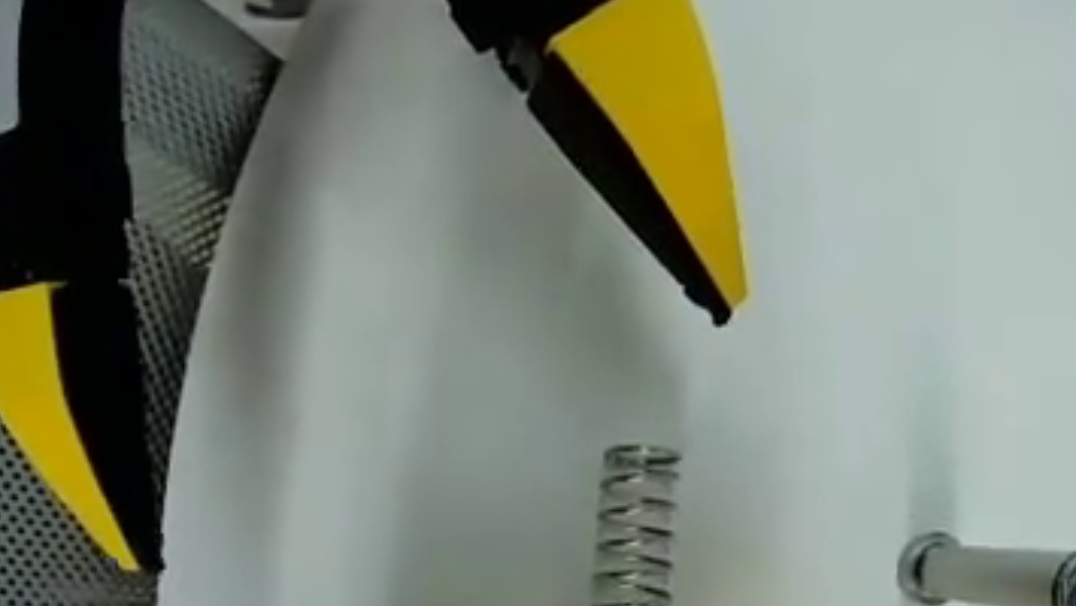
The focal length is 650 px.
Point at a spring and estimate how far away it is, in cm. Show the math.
Position in the image: (638, 549)
Edge pixels: (591, 570), (670, 577)
Apparent size = √((670 - 591)² + (577 - 570)²) = 79 px
Actual size ≈ 1.6 cm
Depth = focal length × actual size / apparent size = 650 × 1.6 / 79 = 13.2 cm
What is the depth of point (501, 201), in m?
0.153
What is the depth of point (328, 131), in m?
0.161
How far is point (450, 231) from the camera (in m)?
0.151
